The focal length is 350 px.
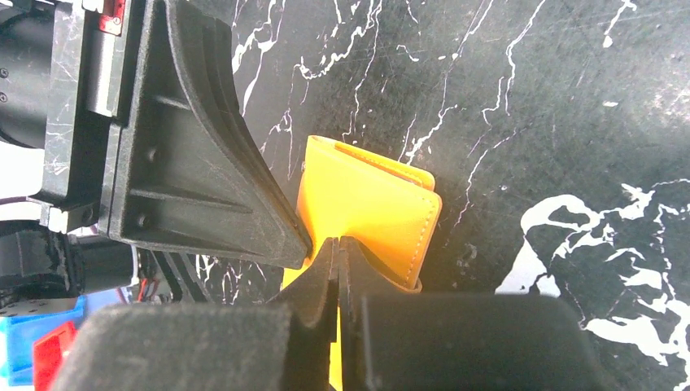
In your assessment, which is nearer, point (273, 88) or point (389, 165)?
point (389, 165)

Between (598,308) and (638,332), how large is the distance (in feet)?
0.035

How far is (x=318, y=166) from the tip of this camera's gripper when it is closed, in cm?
3.8

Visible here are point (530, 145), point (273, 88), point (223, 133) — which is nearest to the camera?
point (530, 145)

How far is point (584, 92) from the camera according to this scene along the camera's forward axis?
105mm

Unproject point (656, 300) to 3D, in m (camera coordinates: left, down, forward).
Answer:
(-0.086, 0.028, 0.097)

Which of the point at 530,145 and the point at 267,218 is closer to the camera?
the point at 530,145

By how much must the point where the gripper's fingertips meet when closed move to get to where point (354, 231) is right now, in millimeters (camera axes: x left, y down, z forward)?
(-6, -5, 2)

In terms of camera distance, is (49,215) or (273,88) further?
(273,88)

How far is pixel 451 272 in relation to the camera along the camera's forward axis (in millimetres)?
139

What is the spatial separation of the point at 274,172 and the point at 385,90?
9.2cm

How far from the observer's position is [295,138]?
20.2cm

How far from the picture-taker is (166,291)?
35.2cm

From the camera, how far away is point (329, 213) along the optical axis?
161 mm

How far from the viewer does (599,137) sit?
103 millimetres

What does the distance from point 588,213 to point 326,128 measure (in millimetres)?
121

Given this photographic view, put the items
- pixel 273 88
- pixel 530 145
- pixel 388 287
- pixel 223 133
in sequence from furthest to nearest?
pixel 273 88 > pixel 223 133 > pixel 530 145 > pixel 388 287

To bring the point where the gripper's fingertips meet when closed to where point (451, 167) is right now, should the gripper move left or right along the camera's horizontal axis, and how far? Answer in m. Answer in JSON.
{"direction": "right", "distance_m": 0.043}

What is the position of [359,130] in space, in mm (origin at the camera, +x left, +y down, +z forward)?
(-6, -33, 168)

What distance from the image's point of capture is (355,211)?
0.149 metres

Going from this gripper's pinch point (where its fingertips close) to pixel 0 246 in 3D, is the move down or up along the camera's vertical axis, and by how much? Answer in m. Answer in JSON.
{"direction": "down", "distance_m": 0.022}

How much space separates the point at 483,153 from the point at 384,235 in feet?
0.156

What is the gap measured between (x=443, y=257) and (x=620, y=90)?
79 millimetres

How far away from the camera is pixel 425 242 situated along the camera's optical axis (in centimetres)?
12.8

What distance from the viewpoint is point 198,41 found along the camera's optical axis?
13.6 cm

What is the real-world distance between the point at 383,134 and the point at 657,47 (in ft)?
0.307

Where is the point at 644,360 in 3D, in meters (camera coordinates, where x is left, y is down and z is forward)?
(-0.085, 0.046, 0.100)
